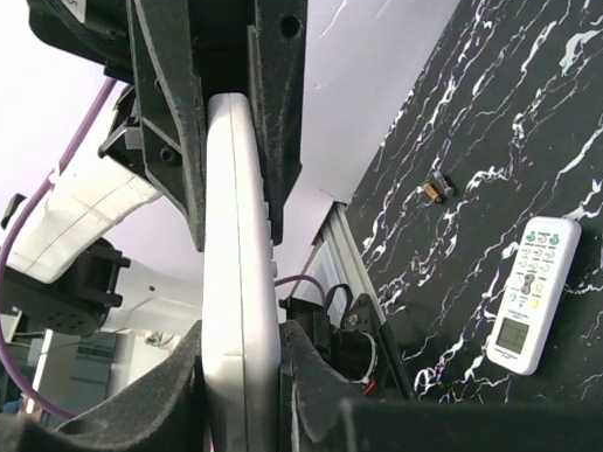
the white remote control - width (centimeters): 4.6
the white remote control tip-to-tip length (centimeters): 13.0
